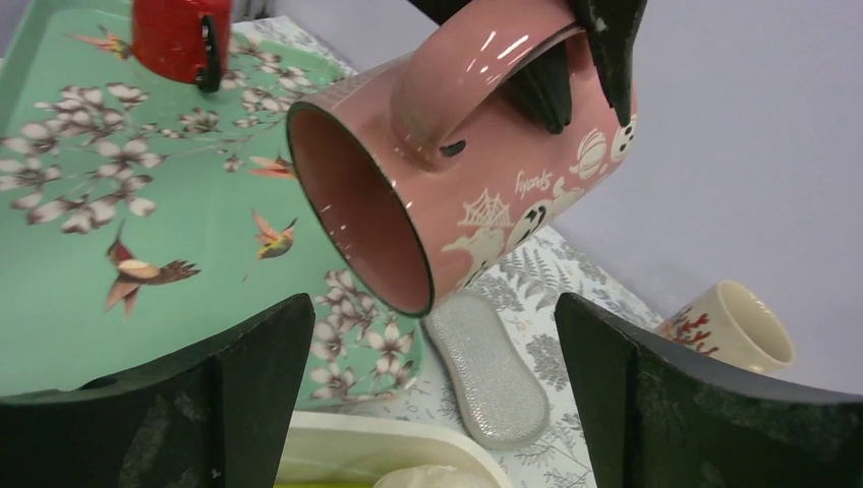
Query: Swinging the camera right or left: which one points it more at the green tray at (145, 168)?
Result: left
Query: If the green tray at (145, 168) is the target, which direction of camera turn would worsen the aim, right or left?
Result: right
